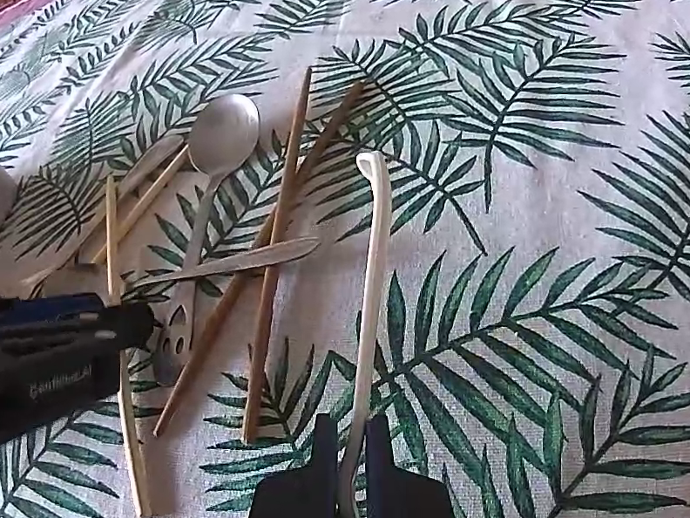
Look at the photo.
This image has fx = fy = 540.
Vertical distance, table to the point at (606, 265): 0 in
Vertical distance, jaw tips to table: 2 in
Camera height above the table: 7 in
